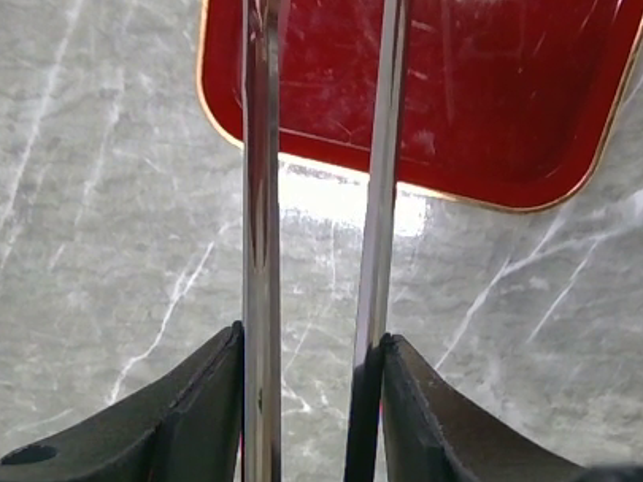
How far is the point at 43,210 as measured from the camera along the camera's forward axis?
1.097ft

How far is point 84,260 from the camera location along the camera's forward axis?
338 mm

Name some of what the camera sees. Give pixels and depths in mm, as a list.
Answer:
- red lid (500, 61): 252 mm

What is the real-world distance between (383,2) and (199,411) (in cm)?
20.5

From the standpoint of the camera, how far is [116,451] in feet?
0.250

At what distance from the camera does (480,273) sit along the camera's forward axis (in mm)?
286

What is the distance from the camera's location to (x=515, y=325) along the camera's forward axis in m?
0.290

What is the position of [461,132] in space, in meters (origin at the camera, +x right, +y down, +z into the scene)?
(0.059, -0.046, 0.265)

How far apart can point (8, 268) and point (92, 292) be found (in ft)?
0.173

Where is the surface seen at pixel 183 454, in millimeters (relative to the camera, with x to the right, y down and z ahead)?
(-20, 31, 89)

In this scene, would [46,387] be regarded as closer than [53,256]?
No

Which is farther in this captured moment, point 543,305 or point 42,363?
point 42,363

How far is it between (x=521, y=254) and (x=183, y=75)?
0.573 ft

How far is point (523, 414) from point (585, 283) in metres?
0.076

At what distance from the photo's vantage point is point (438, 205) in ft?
0.921

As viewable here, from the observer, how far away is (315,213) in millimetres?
297

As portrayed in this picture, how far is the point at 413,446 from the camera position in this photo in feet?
0.279

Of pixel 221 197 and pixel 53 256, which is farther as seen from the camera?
pixel 53 256
